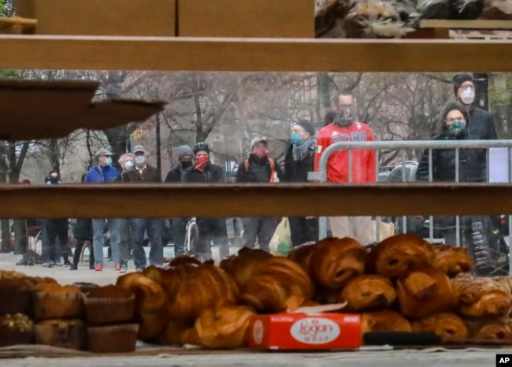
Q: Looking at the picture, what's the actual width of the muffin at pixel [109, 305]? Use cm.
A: roughly 7.8 centimeters
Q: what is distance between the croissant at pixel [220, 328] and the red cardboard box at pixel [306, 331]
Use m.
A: Approximately 0.139 meters.
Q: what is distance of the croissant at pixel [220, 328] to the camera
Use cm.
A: 188.2 centimeters or so.
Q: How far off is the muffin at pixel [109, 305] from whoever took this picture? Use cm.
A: Its depth is about 190.5 centimeters.
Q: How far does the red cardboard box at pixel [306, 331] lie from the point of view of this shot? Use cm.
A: Its depth is about 184.5 centimeters.
